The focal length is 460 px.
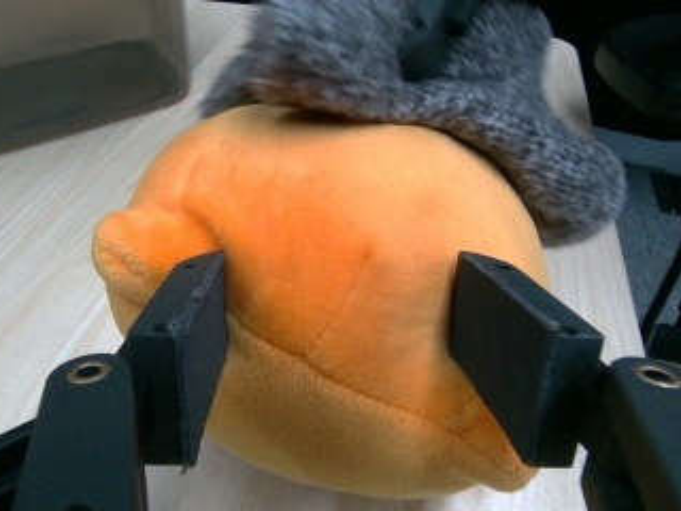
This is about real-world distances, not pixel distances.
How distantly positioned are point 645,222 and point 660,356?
101.1 cm

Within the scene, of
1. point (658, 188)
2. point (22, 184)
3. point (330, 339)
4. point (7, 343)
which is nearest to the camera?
point (330, 339)

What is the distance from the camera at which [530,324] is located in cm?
7.3

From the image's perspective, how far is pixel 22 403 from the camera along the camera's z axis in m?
0.163

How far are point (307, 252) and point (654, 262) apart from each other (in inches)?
50.48

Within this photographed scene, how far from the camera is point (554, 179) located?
0.442 ft

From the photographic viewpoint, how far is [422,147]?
4.46 inches

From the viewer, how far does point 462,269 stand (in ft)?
0.297

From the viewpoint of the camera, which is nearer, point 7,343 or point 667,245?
point 7,343

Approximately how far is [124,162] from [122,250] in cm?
20.1

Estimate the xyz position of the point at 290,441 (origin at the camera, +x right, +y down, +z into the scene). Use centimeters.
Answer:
(-1.0, 3.5, 8.7)

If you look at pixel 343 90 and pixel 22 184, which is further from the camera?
pixel 22 184

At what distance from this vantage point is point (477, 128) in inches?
4.88

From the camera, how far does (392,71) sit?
11.6cm

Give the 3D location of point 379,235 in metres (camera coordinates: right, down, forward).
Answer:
(0.007, -0.004, 0.087)

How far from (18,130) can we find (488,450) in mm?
304

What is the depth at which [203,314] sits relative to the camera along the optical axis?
74 mm
